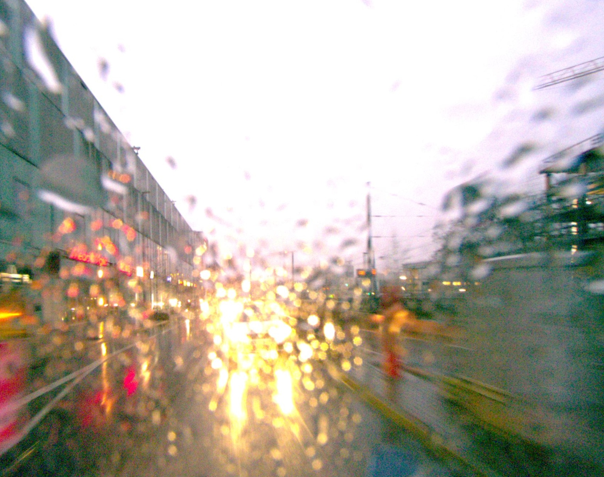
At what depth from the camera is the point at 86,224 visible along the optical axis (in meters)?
23.2

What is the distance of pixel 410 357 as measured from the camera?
6.10m

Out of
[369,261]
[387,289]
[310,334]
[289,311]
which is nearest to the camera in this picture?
[310,334]

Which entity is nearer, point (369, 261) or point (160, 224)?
point (369, 261)

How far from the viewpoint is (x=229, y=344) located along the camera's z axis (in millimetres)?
10005

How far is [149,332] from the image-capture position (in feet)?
81.2

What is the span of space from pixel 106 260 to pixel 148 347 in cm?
772

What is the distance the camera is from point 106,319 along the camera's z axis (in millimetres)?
25134

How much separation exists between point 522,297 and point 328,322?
22.2 ft

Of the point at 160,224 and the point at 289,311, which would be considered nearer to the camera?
the point at 289,311

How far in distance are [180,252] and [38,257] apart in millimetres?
44542

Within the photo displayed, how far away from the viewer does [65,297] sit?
63.9 feet

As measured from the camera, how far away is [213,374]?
7.66m

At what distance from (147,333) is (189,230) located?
5077 cm

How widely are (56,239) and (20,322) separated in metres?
5.33

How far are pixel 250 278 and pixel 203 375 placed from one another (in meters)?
3.48

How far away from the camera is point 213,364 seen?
8.86 metres

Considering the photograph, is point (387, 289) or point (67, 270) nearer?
point (67, 270)

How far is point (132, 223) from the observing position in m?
34.0

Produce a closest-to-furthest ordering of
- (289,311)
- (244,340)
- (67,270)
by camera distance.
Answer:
(244,340) → (289,311) → (67,270)

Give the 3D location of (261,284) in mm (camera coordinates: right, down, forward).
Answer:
(-1258, 1347, 10329)

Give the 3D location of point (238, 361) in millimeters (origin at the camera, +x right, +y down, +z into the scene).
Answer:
(-1874, 3563, 9766)

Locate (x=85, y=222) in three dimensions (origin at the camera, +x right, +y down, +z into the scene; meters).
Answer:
(-15.37, -1.35, 23.09)
